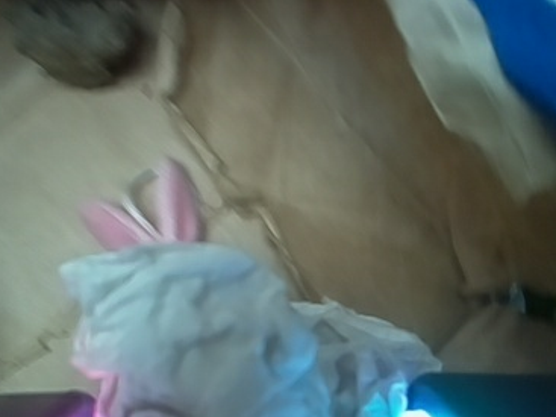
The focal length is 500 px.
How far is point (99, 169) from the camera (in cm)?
17.0
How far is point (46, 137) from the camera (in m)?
0.17
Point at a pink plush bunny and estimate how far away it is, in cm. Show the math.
Pixel: (120, 226)
Endpoints: (103, 245), (196, 192)
Apparent size = √((196 - 103)² + (245 - 192)²) = 107 px
True size ≈ 3.5 cm
Distance = focal length × true size / apparent size = 500 × 3.5 / 107 = 16.4 cm
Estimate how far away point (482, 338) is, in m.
0.16
